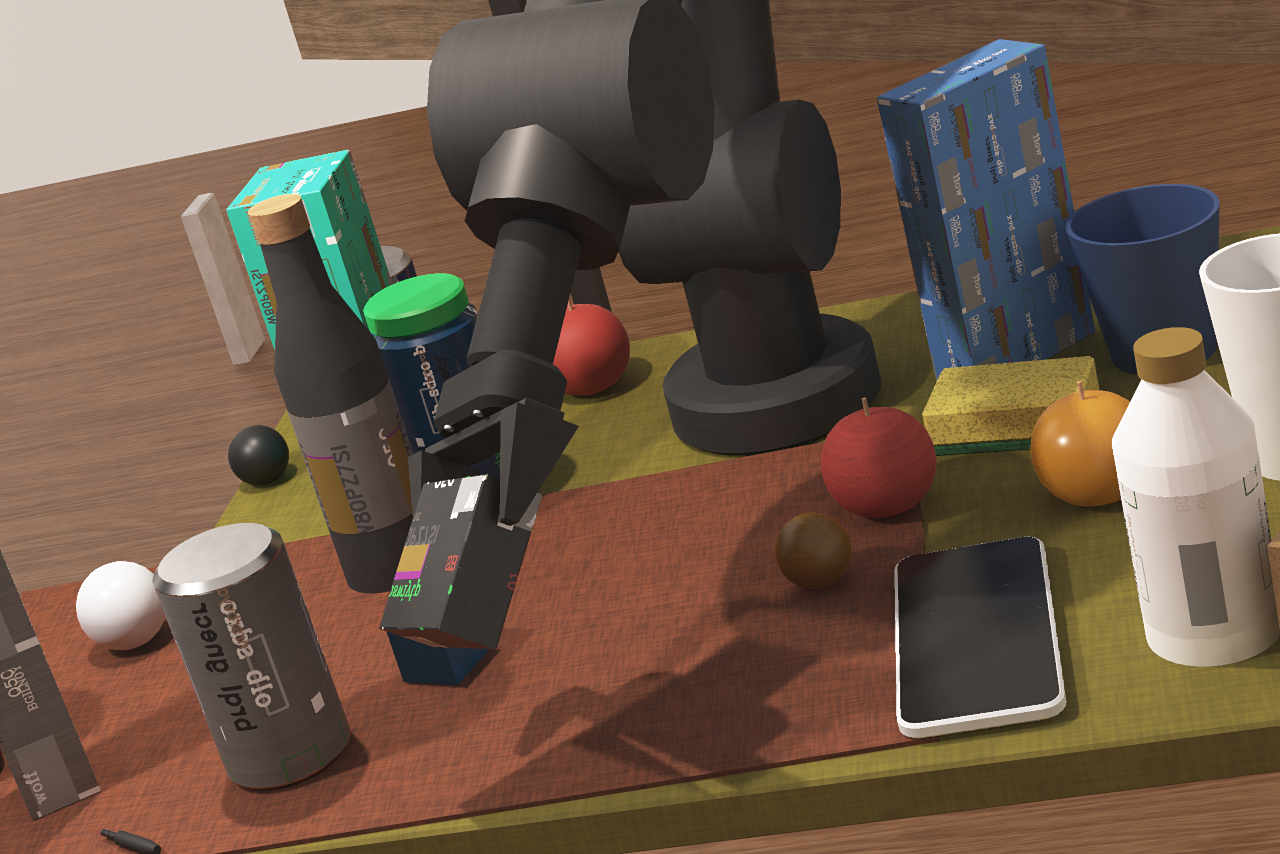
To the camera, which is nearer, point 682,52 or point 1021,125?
point 682,52

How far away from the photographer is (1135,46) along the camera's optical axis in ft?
15.51

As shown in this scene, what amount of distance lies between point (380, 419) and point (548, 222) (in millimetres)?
229

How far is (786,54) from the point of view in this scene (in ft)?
17.68

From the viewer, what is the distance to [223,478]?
3.93 meters

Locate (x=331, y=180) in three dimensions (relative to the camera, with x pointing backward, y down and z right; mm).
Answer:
(-1357, -150, -188)

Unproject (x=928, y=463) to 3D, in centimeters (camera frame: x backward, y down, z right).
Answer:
(-119.5, 2.0, 15.5)

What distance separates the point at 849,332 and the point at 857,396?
5.5 cm

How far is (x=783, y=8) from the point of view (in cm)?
532.6

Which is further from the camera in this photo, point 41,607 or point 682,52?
point 41,607

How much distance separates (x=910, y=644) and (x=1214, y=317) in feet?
0.77

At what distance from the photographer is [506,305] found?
1.05 meters

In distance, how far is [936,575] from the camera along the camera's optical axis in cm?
113.0

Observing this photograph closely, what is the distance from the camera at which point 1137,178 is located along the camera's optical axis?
163.09 inches

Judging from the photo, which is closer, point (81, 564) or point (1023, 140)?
point (1023, 140)

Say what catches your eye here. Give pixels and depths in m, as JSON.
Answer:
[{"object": "can", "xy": [252, 655], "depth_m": 1.082}, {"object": "ball", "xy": [258, 455], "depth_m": 1.450}]

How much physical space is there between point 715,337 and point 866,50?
13.125 feet

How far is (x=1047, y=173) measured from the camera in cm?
131.6
